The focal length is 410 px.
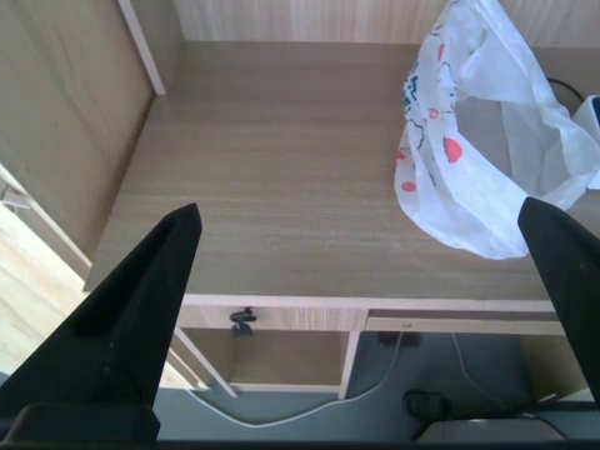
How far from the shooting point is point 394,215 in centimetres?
49.3

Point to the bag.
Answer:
(471, 138)

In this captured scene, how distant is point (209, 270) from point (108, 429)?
0.395 metres

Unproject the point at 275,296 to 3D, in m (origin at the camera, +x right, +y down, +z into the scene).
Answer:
(-0.026, 0.076, 0.436)

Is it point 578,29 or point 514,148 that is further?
point 578,29

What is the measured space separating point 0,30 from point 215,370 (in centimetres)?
65.0

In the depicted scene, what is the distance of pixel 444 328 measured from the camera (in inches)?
21.77

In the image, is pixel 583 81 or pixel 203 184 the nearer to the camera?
pixel 203 184

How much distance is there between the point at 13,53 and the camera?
14.74 inches

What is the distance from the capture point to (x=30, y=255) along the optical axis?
468 millimetres

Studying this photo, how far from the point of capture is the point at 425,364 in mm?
1054

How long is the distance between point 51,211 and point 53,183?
0.096ft

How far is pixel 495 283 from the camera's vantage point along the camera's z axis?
1.441ft

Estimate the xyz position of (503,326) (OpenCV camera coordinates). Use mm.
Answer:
(269, 136, 539)

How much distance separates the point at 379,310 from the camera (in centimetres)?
50.1

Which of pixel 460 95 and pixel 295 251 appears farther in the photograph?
pixel 460 95

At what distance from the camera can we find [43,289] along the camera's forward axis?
0.546 meters

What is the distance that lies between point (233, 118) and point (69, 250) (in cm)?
27.0
